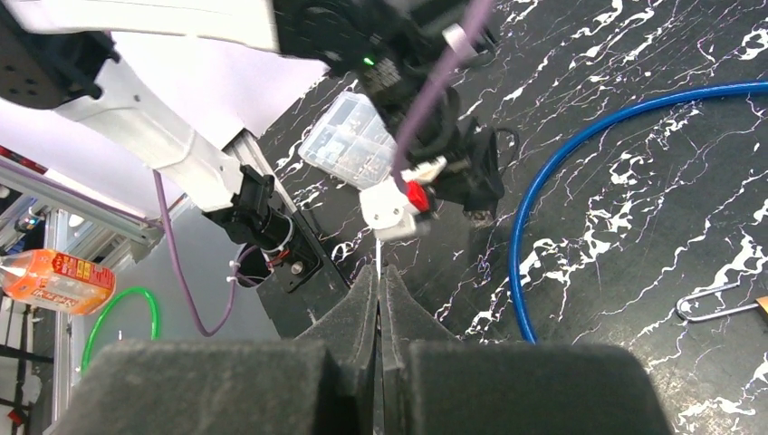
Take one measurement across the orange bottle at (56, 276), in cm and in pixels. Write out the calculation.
Real size ≈ 10.2 cm
Endpoints: (49, 308), (62, 253)
Size in the image = sqrt((62 - 49)^2 + (308 - 253)^2) = 57 px
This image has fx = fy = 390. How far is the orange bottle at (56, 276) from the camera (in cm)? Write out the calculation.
Distance from the camera = focal length * real size / size in the image = 390 * 10.2 / 57 = 69.8 cm
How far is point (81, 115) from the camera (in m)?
0.35
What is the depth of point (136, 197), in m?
0.79
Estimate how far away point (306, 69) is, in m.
0.81
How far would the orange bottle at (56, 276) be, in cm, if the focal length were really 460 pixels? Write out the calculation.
Distance from the camera = focal length * real size / size in the image = 460 * 10.2 / 57 = 82.3 cm
